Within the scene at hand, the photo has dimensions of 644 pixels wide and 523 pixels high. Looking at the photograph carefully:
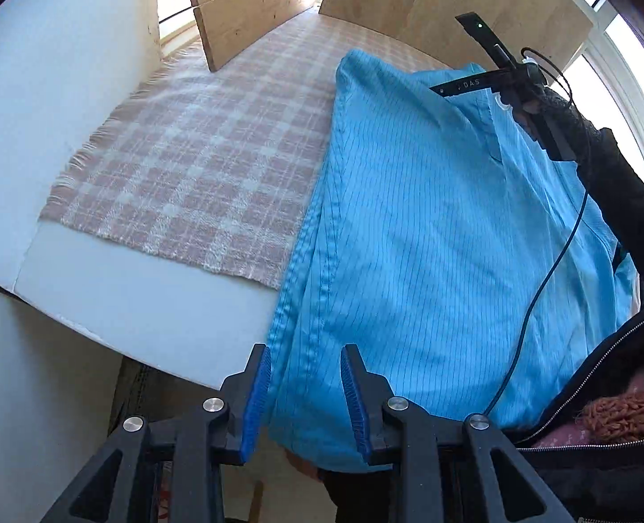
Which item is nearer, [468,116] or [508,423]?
[508,423]

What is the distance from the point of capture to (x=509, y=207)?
257mm

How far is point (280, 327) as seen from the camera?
0.529ft

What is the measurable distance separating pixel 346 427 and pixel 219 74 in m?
0.367

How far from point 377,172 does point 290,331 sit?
147 millimetres

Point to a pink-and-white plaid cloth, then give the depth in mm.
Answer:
(203,165), 198 mm

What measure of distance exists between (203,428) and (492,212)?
299 mm

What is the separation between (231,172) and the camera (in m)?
0.201

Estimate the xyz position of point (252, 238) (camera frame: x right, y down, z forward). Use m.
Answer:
(-0.048, -0.016, 0.185)

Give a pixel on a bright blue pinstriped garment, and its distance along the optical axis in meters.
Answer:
(435, 245), 0.204 meters

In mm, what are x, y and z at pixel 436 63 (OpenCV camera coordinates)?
(256, -439, 450)

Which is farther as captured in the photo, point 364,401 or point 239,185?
point 239,185

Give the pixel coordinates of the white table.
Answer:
(141,299)

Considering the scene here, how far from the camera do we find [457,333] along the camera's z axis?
0.182m

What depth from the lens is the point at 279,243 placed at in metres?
0.187

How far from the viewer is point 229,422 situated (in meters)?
0.070

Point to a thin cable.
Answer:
(546, 281)

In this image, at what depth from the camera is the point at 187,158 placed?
19.7 cm

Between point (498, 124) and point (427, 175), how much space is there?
0.738 ft

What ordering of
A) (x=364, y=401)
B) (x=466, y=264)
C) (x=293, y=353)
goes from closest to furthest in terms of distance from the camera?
(x=364, y=401) < (x=293, y=353) < (x=466, y=264)

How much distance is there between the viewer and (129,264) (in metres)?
0.158
